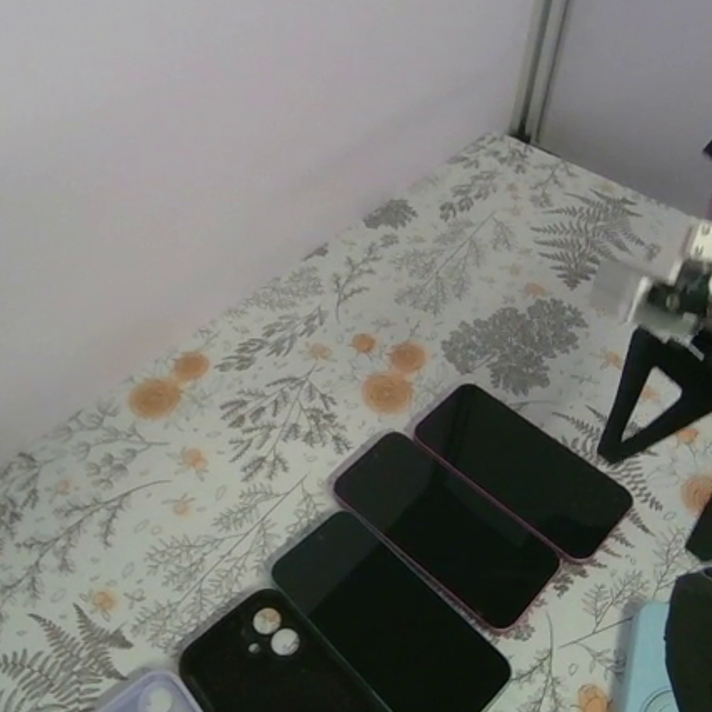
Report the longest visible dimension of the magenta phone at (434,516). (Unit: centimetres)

14.4 centimeters.

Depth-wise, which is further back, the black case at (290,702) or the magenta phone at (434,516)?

The magenta phone.

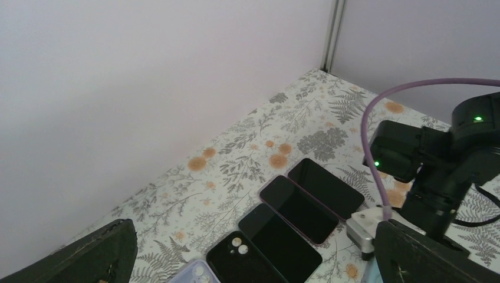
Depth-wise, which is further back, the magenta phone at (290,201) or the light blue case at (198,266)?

The magenta phone.

